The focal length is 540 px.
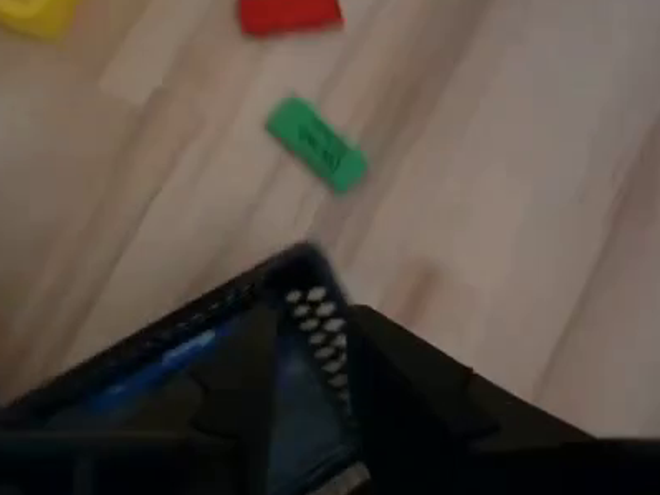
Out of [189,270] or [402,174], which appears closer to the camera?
[189,270]

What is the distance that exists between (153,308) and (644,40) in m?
0.295

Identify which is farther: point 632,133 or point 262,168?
point 632,133

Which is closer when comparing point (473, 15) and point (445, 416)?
point (445, 416)

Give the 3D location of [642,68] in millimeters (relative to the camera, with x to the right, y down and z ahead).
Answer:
(168, -97, 307)

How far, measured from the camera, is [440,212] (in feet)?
0.883

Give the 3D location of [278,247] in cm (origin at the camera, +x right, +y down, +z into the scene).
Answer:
(-2.4, 0.0, 24.5)

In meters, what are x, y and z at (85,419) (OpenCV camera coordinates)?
(-0.101, 0.071, 0.210)

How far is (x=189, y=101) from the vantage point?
9.32 inches

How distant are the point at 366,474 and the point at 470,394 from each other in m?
0.179

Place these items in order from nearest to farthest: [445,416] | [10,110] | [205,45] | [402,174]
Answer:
[445,416] → [10,110] → [205,45] → [402,174]

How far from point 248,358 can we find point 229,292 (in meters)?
0.111

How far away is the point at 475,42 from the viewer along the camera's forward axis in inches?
11.00

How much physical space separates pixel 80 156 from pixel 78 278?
0.053m

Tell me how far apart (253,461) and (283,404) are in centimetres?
17.6

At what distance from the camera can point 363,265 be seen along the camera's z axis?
0.841ft

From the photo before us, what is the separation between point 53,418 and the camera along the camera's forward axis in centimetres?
19.7

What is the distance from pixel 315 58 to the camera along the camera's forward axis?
255mm

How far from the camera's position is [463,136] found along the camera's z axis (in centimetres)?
27.5

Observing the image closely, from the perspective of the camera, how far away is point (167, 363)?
220mm

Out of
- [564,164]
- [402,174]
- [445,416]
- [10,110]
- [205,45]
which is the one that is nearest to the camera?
[445,416]

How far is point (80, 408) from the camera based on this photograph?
206 millimetres

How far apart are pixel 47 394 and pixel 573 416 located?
0.810 ft
